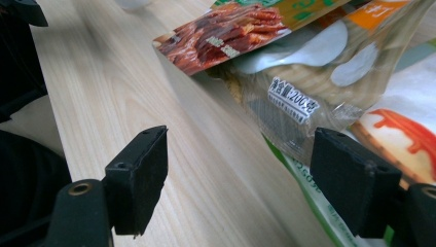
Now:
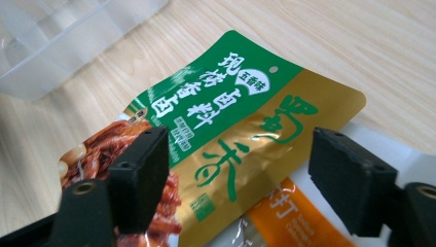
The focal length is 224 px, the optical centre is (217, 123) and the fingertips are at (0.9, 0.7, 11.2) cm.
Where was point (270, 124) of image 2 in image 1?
out of view
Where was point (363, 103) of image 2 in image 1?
out of view
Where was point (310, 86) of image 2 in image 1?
out of view
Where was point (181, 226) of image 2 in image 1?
[287, 26]
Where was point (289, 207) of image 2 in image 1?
[383, 10]
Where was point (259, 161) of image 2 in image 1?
out of view
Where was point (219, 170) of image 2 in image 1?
[313, 1]
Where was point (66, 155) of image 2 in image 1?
[158, 38]
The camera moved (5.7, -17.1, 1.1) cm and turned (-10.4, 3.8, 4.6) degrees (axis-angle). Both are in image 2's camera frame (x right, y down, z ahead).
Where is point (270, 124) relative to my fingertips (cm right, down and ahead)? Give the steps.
In image 1: out of view, so can't triangulate
Depth by eye ≈ 16.4 cm
Right of the camera = (x − centre x) × depth ÷ focal length = (270 − 217) × 16.4 ÷ 224 = 3.9 cm
Down from the camera = (y − centre y) × depth ÷ focal length = (124 − 123) × 16.4 ÷ 224 = 0.1 cm
From the fingertips = (right, down, depth) − fingertips = (3.9, 0.1, 16.4) − (0.9, 0.7, 11.2) = (3.0, -0.6, 5.2) cm
Between the fingers? no
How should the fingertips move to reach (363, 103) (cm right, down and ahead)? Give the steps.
In image 1: out of view, so can't triangulate
Depth by eye ≈ 14.5 cm
Right of the camera = (x − centre x) × depth ÷ focal length = (363 − 217) × 14.5 ÷ 224 = 9.5 cm
Down from the camera = (y − centre y) × depth ÷ focal length = (103 − 123) × 14.5 ÷ 224 = -1.3 cm
From the fingertips = (right, down, depth) − fingertips = (9.5, -1.3, 14.5) − (0.9, 0.7, 11.2) = (8.6, -2.0, 3.3) cm
Between the fingers? no
